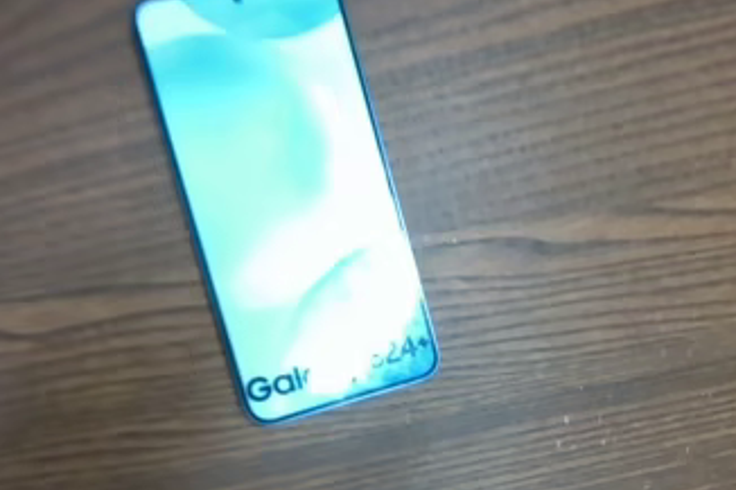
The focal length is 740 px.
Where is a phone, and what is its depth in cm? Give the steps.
Location: (260, 89)
Opposite edges: (191, 216), (385, 162)
Size in the image = √((385 - 191)² + (216 - 162)²) = 201 px
Actual size ≈ 7.4 cm
Depth = focal length × actual size / size in the image = 740 × 7.4 / 201 = 27.2 cm
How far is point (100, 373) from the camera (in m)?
0.265
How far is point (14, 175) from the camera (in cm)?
25.6
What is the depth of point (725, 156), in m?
0.332
